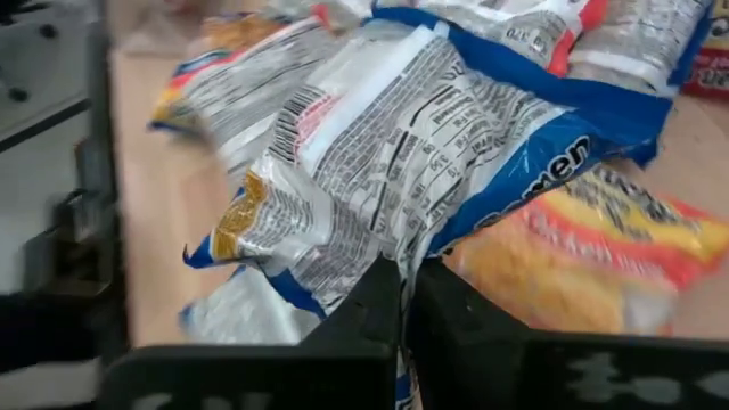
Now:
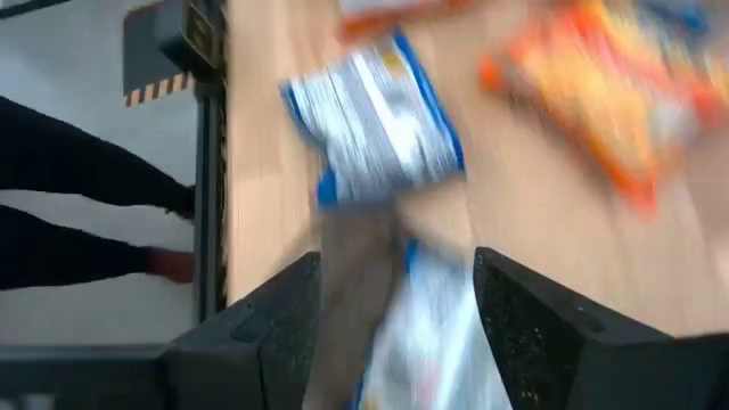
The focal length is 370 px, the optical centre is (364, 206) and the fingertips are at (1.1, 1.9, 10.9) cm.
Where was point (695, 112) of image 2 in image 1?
[674, 289]
